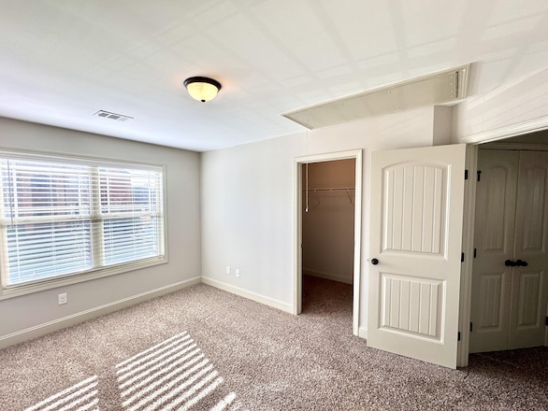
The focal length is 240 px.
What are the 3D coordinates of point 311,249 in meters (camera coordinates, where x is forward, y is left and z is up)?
(5.17, -0.78, -0.95)

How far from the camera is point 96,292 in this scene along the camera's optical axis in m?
3.15

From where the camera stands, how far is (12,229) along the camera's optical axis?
8.26 ft

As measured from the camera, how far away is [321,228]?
5067 millimetres

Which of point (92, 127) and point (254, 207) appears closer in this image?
point (92, 127)

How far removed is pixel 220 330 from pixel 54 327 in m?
1.95

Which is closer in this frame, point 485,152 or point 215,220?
point 485,152

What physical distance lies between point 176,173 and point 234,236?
4.77 ft

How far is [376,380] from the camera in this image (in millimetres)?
2062

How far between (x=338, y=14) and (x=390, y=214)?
5.96 ft

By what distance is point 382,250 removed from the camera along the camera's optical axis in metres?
2.51

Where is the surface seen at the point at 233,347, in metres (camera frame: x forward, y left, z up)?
(2.52, 0.43, -1.49)

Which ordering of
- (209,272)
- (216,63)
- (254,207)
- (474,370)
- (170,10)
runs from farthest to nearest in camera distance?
(209,272) > (254,207) > (474,370) > (216,63) > (170,10)

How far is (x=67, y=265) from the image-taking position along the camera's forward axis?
292 cm

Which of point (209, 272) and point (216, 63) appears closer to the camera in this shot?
point (216, 63)

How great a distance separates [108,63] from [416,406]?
320cm

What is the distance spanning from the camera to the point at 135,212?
3.63 m

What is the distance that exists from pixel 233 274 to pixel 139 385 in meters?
2.15

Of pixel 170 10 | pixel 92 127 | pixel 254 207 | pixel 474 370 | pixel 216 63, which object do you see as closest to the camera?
pixel 170 10

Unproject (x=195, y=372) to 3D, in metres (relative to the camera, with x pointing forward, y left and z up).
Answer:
(2.12, 0.70, -1.50)

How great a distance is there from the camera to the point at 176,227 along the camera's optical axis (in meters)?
4.12

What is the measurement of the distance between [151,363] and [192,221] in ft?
8.12

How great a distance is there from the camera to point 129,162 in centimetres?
350
